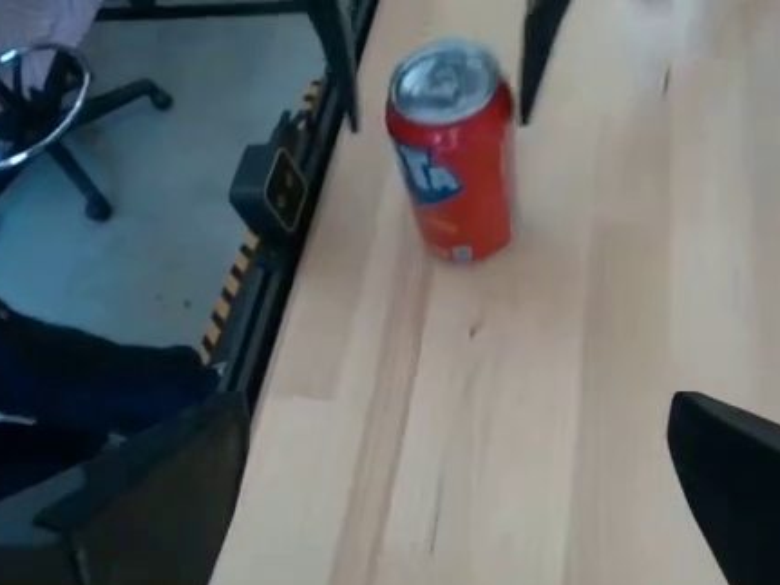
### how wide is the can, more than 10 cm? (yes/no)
no

